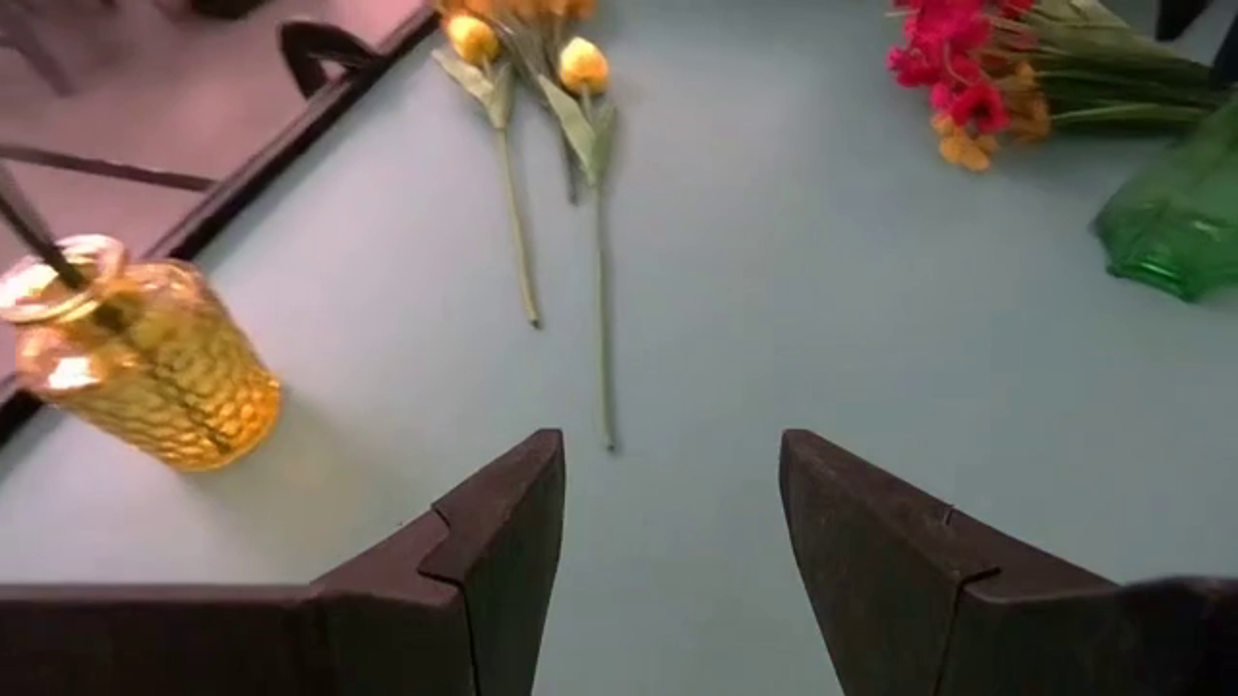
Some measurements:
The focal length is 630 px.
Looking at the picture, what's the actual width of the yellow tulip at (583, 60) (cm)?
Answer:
3.4 centimetres.
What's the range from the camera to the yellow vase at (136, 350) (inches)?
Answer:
9.5 inches.
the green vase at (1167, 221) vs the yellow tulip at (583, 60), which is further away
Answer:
The yellow tulip.
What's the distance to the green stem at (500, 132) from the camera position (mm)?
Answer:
432 millimetres.
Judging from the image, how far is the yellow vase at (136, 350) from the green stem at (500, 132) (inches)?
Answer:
10.5 inches.
